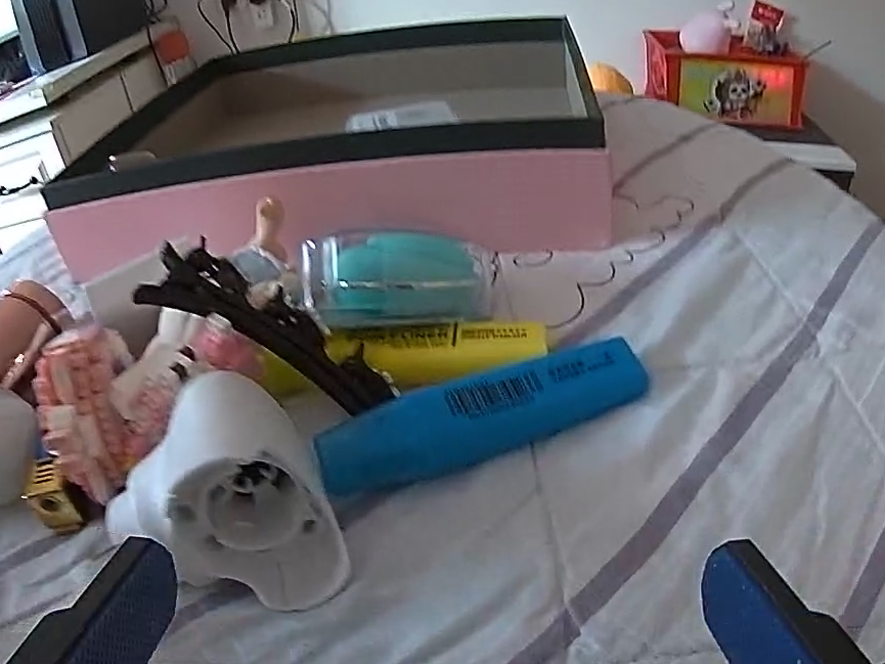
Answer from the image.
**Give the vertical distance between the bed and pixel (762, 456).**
0.0 cm

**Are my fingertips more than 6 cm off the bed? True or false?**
false

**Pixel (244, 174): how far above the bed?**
4.4 cm

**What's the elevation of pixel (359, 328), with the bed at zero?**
1.6 cm

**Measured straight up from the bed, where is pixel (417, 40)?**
4.8 cm

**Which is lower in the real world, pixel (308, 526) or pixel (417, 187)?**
pixel (308, 526)

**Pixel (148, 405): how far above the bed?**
3.1 cm

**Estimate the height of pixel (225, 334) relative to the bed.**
3.3 cm

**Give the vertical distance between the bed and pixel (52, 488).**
1.6 cm

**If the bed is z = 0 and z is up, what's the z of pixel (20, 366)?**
2.0 cm

